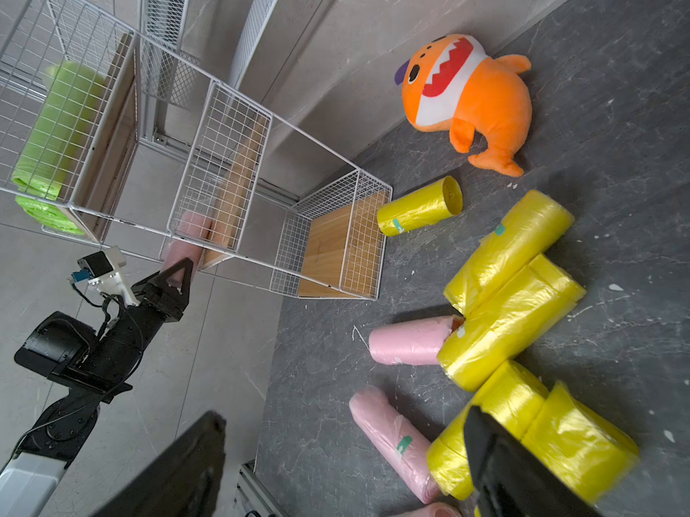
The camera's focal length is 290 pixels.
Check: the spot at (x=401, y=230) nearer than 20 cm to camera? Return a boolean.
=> false
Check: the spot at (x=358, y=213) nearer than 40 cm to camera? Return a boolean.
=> false
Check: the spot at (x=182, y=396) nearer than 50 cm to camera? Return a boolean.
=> false
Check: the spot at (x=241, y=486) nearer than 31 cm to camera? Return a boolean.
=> false
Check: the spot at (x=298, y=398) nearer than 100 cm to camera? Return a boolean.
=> true
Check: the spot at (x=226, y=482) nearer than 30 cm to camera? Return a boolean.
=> false
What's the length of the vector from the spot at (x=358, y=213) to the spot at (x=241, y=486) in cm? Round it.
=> 69 cm
